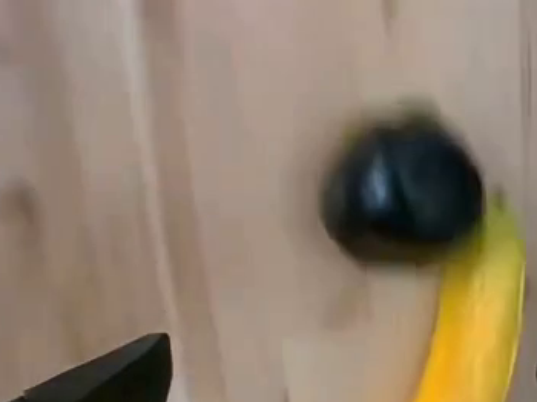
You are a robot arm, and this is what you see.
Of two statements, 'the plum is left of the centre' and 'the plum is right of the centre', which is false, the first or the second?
The first.
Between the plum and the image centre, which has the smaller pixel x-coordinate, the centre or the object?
The centre.
